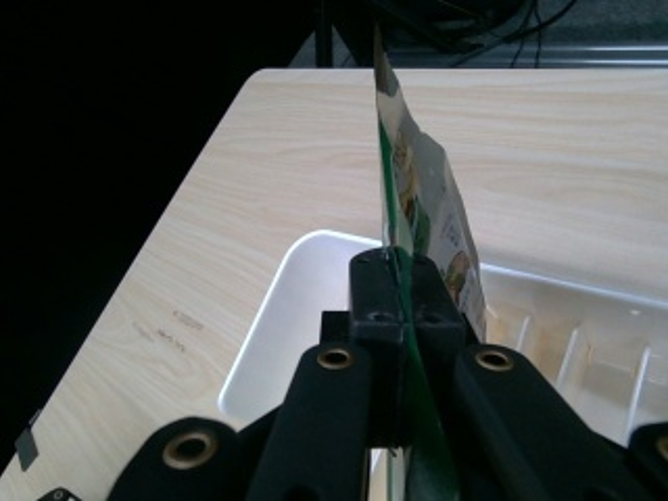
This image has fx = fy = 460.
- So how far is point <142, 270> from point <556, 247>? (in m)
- Best guess: 0.428 m.
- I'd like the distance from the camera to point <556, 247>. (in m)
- It's roughly 0.294 m from the lens.
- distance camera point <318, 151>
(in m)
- Maybe 0.453 m.
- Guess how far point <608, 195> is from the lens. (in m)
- It's about 0.290 m away.
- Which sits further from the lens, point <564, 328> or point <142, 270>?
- Point <142, 270> is further away.
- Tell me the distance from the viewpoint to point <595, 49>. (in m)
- Estimated at 1.146 m.
